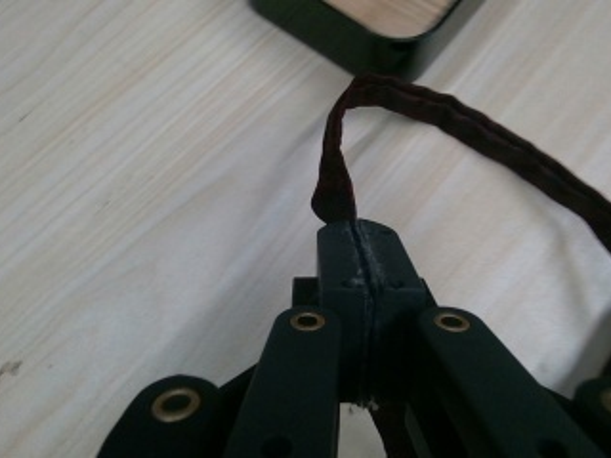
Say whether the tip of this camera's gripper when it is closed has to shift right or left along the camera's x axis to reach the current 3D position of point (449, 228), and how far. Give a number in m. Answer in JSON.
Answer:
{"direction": "right", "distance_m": 0.043}

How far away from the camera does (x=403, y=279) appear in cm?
8.3

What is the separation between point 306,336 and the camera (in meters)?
0.070

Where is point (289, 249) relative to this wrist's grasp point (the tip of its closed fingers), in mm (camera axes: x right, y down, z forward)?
(-19, 0, 46)

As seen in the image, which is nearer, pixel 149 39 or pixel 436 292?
pixel 436 292

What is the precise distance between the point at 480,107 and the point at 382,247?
0.112 meters

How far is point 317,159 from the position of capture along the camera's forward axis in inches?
6.71

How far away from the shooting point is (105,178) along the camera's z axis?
171 mm

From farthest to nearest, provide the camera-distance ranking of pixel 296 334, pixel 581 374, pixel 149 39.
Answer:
pixel 149 39
pixel 581 374
pixel 296 334

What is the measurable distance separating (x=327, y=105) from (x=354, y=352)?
124mm

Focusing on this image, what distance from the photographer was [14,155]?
0.578 feet

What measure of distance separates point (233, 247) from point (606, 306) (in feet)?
0.462

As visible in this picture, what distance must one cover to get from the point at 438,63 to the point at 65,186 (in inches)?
6.57

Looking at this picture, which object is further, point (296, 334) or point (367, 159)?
point (367, 159)

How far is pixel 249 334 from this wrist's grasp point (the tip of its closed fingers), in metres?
0.059

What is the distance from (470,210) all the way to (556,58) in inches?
3.42

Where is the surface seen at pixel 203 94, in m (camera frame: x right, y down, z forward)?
(-0.044, -0.059, 0.182)

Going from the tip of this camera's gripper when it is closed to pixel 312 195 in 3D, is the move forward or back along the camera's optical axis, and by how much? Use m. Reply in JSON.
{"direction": "forward", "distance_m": 0.053}

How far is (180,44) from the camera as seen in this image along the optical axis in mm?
190

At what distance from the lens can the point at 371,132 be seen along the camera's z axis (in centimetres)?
17.3

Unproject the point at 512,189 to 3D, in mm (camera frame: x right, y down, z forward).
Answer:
(83, -16, 164)

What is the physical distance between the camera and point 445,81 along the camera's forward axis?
180mm

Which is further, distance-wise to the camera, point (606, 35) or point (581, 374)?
point (606, 35)

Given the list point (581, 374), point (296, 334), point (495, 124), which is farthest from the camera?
point (495, 124)

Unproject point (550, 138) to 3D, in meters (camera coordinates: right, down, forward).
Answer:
(0.103, -0.038, 0.170)

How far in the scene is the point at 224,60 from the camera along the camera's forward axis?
0.187 meters

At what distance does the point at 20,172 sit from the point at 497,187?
0.642ft
